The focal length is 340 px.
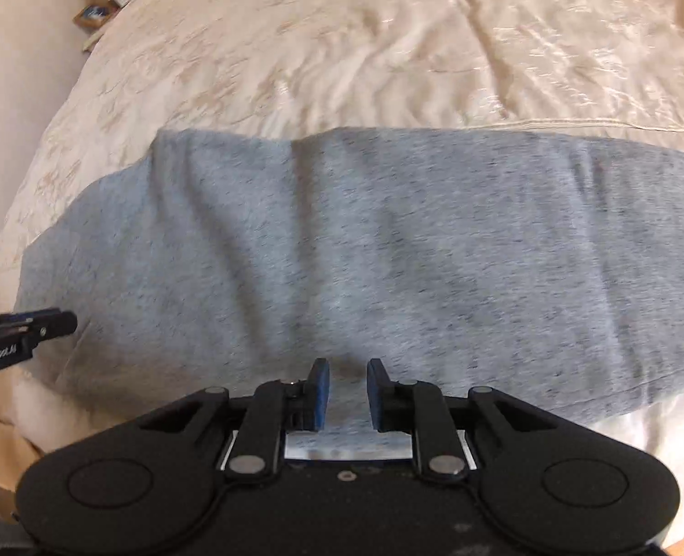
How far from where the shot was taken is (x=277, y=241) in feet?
0.69

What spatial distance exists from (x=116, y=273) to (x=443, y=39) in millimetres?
353

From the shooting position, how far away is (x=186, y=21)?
1.411ft

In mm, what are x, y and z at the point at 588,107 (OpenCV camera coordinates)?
(186, -132, 186)

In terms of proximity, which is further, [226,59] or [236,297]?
[226,59]

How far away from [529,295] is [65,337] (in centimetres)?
36.5

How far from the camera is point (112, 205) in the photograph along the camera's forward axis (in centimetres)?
26.2

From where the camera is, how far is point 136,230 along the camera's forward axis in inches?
9.97

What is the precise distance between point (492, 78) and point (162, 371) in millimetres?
323

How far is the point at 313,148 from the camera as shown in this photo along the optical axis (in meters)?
0.23

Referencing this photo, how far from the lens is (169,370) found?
7.92 inches

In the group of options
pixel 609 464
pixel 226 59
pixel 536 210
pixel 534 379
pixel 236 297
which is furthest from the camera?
pixel 226 59

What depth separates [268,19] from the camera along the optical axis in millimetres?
337

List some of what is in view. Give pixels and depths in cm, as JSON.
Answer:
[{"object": "cream bedspread", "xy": [339, 66], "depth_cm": 26.6}]

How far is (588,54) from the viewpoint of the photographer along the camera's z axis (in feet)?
0.66

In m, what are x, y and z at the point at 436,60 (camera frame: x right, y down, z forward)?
(0.078, -0.183, 0.238)

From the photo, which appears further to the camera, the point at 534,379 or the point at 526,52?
the point at 526,52

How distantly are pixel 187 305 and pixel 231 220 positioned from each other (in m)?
0.07
